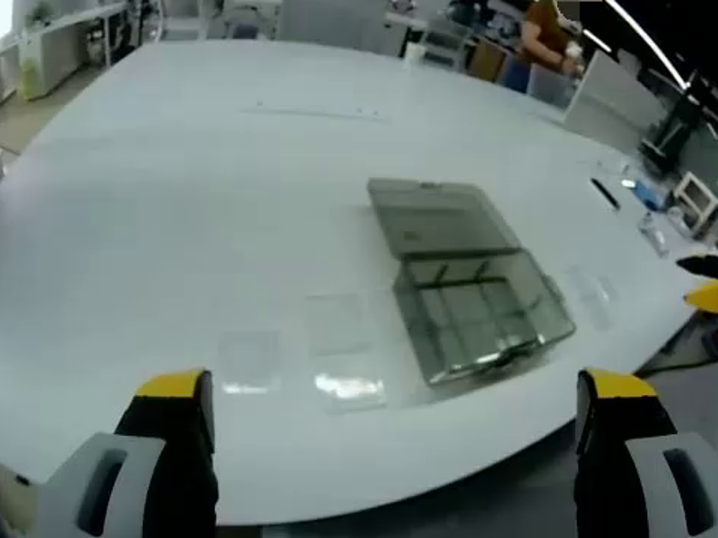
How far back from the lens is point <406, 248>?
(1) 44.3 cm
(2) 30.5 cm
(2) 30.5 cm
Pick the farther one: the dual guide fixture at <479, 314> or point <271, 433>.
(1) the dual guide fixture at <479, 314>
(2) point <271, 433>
(1) the dual guide fixture at <479, 314>
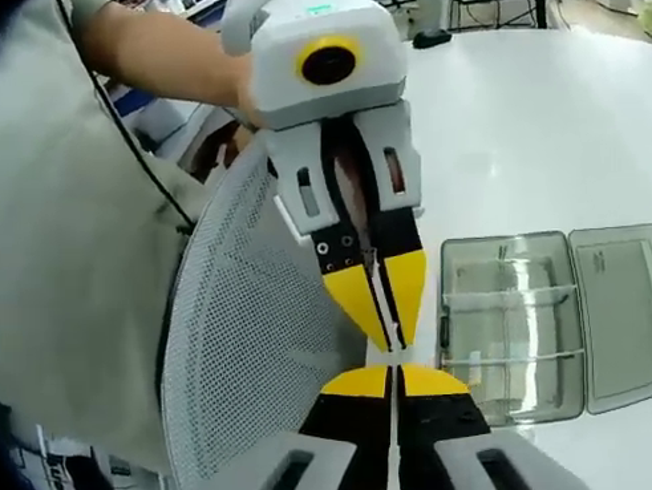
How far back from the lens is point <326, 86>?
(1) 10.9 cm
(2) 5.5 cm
(1) 10.9 cm
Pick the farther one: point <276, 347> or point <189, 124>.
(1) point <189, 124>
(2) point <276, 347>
(1) point <189, 124>
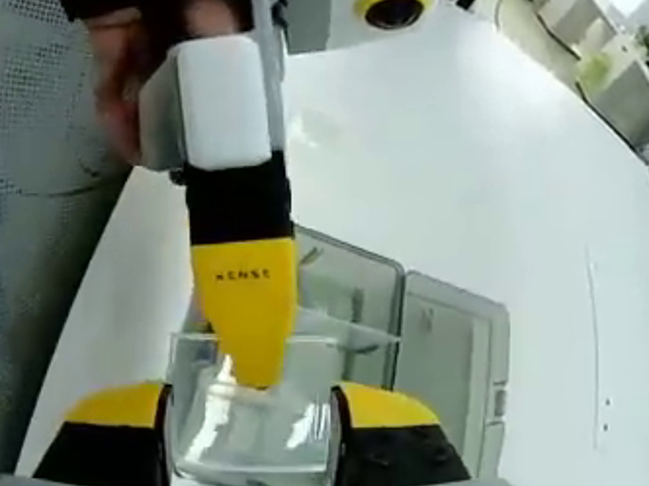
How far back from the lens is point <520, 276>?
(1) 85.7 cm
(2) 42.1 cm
(2) 42.1 cm
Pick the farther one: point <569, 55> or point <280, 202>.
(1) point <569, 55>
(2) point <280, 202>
(1) point <569, 55>
